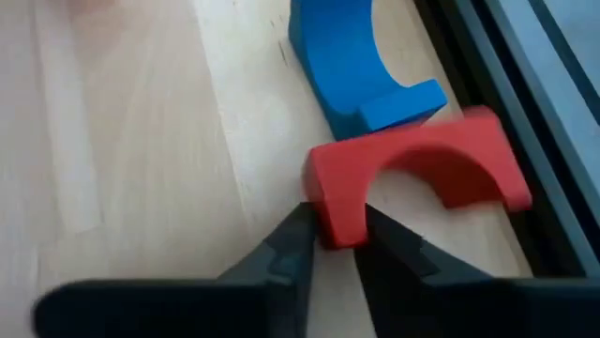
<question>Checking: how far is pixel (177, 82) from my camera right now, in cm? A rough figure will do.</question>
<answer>12 centimeters</answer>
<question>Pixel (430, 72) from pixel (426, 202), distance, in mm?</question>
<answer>58 millimeters</answer>
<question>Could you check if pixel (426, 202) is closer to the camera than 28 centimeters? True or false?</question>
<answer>true</answer>
